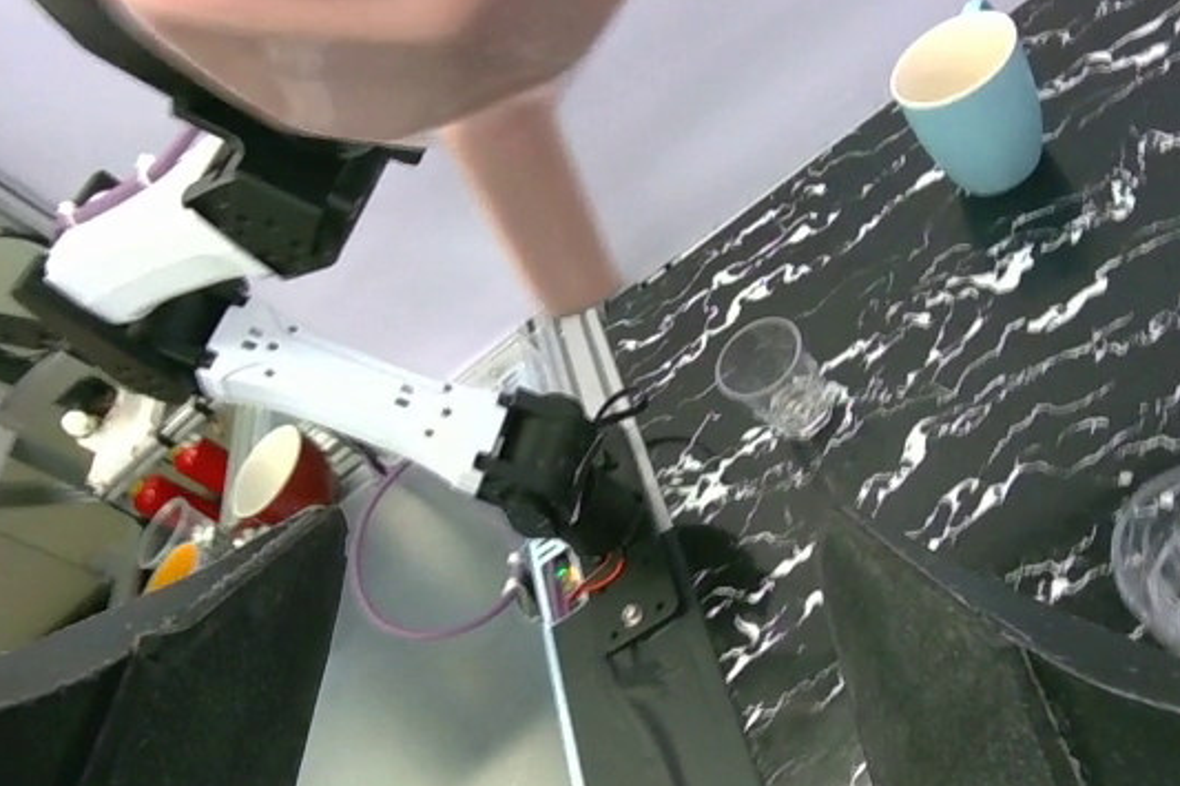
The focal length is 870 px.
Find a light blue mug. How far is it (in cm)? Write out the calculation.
Pixel: (961, 83)
Edge pixels: (932, 30), (1028, 174)
Apparent span = sqrt((1028 - 932)^2 + (174 - 30)^2) = 173 px
True span: about 12.0 cm
Depth = focal length * true span / apparent span = 870 * 12.0 / 173 = 60.3 cm
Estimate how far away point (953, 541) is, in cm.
50.8
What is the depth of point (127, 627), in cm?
9.2
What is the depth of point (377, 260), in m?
0.83
